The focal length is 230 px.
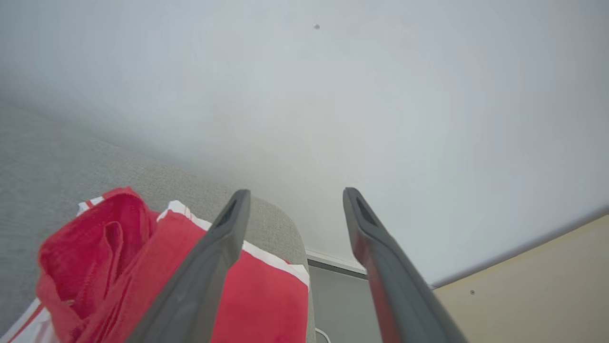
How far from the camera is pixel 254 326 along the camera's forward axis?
0.209 metres

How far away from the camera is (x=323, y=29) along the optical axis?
0.994 feet

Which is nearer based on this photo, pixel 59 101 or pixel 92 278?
pixel 92 278

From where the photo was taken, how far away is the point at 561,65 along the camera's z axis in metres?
0.344

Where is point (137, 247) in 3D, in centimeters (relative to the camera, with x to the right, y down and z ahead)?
(-13.0, 4.6, 17.9)

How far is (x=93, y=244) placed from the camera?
16.3 centimetres

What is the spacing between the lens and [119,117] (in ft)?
1.206

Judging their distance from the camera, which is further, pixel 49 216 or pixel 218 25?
pixel 218 25

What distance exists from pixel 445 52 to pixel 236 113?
12.64 inches

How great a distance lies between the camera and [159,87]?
340mm

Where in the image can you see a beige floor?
[533, 286]

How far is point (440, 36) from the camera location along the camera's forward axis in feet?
1.031

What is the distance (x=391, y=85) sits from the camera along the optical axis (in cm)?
35.6

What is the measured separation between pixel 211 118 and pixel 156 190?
0.166 metres

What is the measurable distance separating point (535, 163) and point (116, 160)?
2.367 feet

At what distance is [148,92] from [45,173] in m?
0.195

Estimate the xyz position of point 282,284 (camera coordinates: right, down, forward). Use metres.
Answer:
(-0.025, 0.105, 0.258)

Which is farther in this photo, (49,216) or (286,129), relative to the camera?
(286,129)
